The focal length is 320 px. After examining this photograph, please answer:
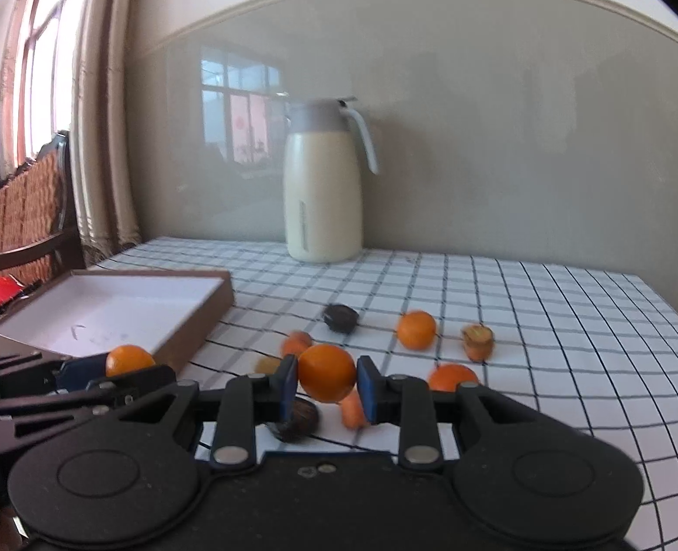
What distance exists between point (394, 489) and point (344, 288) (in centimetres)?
40.0

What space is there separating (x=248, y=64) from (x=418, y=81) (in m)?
0.358

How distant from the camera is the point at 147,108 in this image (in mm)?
681

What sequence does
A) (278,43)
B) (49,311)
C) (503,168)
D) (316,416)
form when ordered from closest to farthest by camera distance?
(316,416), (49,311), (503,168), (278,43)

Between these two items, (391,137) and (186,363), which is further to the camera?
(391,137)

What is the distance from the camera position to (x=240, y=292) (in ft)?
1.458

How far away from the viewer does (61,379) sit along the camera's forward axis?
12.2cm

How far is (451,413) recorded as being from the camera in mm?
86

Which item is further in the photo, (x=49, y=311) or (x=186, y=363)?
(x=49, y=311)

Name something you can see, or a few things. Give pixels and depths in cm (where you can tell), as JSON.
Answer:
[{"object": "cream jug", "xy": [323, 184], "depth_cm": 49.1}, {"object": "dark fruit", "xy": [297, 419]}]

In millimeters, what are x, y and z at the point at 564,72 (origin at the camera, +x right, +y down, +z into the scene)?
(402, -363, 385)

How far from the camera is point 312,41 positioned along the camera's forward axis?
20.19 inches

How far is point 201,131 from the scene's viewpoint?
0.655m

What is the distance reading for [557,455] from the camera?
4.8 cm

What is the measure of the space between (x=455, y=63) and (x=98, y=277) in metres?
0.700

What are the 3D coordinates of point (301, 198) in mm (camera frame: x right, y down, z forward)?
(-58, -122, 502)

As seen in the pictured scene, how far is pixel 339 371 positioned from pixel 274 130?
59.4 cm

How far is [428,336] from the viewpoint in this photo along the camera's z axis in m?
0.295
